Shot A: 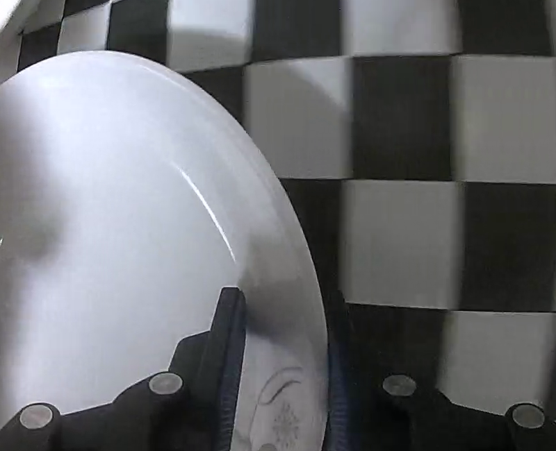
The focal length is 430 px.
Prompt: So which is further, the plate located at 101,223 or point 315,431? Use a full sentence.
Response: Checking the plate located at 101,223 against point 315,431, the farther from the camera turns out to be the plate located at 101,223.

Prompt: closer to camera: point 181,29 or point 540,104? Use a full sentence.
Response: Of point 181,29 and point 540,104, the lower depth value goes to point 540,104.

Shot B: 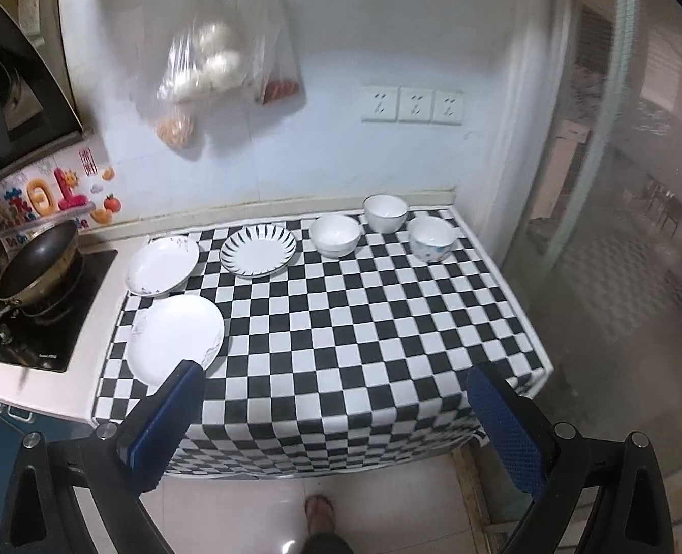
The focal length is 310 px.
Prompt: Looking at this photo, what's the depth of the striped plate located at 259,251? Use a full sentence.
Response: In camera coordinates, the striped plate located at 259,251 has a depth of 775 mm.

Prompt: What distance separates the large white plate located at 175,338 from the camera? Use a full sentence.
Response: By my estimate, the large white plate located at 175,338 is 582 mm from the camera.

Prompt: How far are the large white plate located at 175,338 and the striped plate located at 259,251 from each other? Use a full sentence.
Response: The striped plate located at 259,251 lies at a distance from the large white plate located at 175,338 of about 306 mm.

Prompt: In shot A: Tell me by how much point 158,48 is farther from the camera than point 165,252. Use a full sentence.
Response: From the viewpoint, point 158,48 is farther than point 165,252 by approximately 41 mm.

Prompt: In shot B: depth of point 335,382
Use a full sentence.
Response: The depth at point 335,382 is 540 mm.

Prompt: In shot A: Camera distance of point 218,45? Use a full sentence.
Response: Along the camera's viewing axis, point 218,45 is 173 mm out.

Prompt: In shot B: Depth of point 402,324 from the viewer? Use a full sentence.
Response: From the lens, point 402,324 is about 634 mm away.

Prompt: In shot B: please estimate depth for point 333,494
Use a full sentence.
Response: The distance from the camera to point 333,494 is 1033 mm.

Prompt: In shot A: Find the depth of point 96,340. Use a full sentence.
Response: The distance between the lens and point 96,340 is 156 mm.

